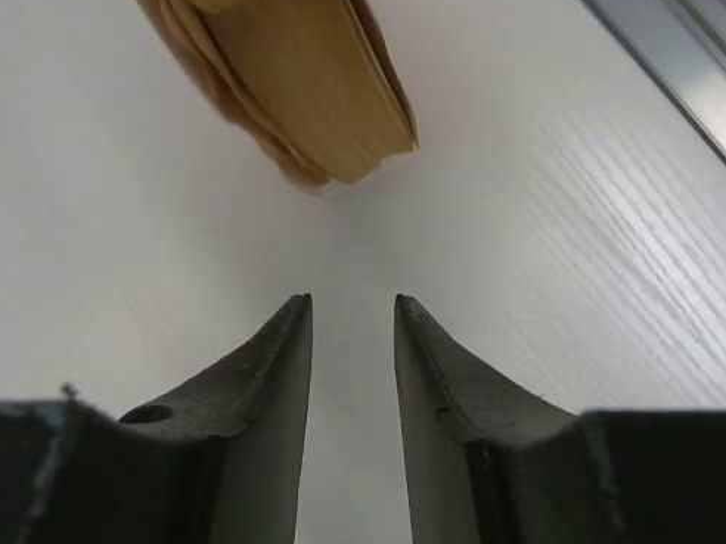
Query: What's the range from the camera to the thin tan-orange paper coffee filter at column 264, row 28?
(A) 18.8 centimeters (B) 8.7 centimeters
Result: A
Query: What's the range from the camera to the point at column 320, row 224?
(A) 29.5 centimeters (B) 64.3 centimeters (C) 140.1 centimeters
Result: A
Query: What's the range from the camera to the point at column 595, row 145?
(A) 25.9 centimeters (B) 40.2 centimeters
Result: A
